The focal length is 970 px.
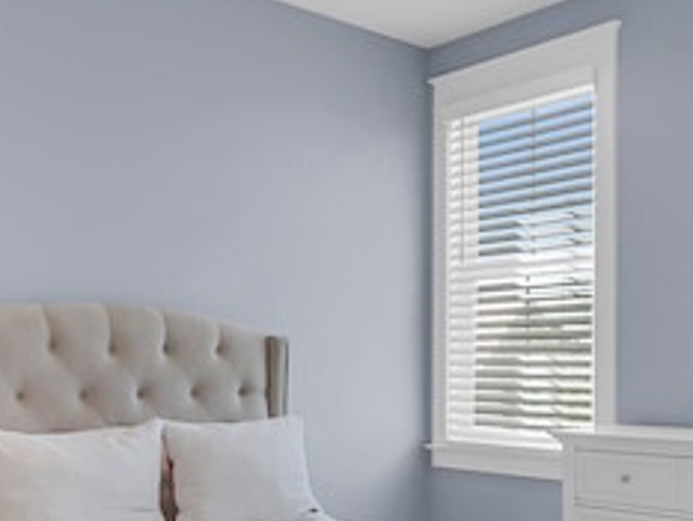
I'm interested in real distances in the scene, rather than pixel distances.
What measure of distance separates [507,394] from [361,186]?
1122mm

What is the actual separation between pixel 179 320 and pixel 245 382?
0.36m

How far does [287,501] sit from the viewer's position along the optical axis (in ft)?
10.3

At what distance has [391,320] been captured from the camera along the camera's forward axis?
4432 millimetres

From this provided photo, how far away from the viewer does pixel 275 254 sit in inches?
158

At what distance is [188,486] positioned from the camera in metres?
2.99

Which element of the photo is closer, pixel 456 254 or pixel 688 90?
pixel 688 90

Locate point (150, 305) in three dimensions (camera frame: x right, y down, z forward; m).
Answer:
(-0.73, 0.17, 3.58)

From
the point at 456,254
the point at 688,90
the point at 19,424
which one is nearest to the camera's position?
the point at 19,424

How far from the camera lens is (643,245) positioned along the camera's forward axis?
12.5ft

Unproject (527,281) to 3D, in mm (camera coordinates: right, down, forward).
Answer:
(784, 102, 4232)

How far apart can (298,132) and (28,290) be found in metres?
1.38

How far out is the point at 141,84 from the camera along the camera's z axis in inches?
143

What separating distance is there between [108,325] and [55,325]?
0.64ft

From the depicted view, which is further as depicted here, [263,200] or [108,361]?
[263,200]

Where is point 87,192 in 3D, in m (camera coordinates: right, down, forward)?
(-0.91, -0.23, 3.46)

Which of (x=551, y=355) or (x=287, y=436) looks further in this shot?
(x=551, y=355)

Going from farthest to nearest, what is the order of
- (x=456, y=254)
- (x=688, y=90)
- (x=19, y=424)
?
(x=456, y=254)
(x=688, y=90)
(x=19, y=424)

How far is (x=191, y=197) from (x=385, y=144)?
110 centimetres

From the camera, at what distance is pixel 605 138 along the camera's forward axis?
3.96 metres

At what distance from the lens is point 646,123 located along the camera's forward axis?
3.84 m

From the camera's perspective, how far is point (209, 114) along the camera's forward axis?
3.83m

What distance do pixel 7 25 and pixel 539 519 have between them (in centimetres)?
277
